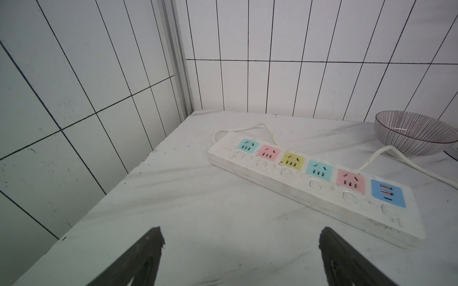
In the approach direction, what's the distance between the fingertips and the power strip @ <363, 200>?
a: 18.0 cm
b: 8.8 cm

b: 8.8 cm

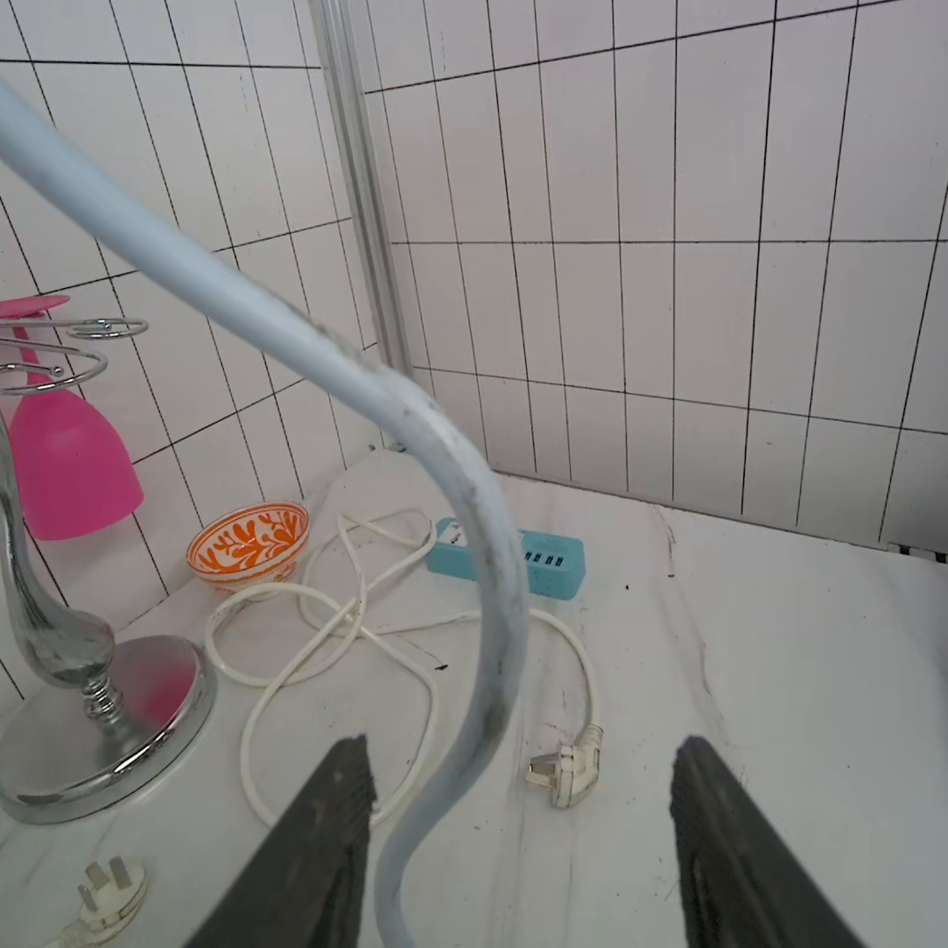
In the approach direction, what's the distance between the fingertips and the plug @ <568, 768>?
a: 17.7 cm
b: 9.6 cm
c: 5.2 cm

a: 17.7 cm

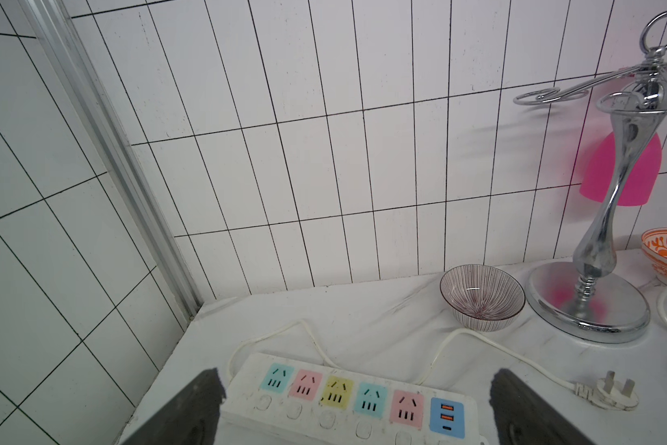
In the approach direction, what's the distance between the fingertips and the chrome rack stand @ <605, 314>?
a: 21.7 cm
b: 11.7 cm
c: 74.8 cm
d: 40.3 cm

a: 21.7 cm

